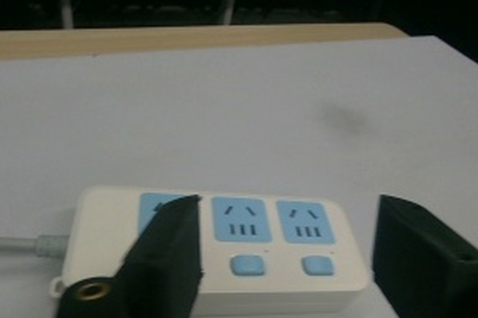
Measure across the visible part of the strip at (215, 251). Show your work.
Real span ≈ 7.4 cm
Opposite edges: (212, 313), (219, 191)
Apparent span = √((219 - 212)² + (313 - 191)²) = 122 px
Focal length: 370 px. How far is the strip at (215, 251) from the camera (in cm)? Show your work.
Distance from the camera = focal length × real span / apparent span = 370 × 7.4 / 122 = 22.4 cm
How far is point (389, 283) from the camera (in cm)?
9.1
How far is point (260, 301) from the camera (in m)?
0.204
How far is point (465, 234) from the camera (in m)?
0.314
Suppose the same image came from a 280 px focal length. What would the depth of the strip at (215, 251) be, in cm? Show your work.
Distance from the camera = focal length × real span / apparent span = 280 × 7.4 / 122 = 17.0 cm
